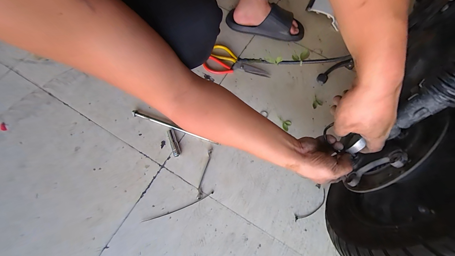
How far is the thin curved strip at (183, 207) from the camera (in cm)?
51.0
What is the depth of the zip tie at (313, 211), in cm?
52.6
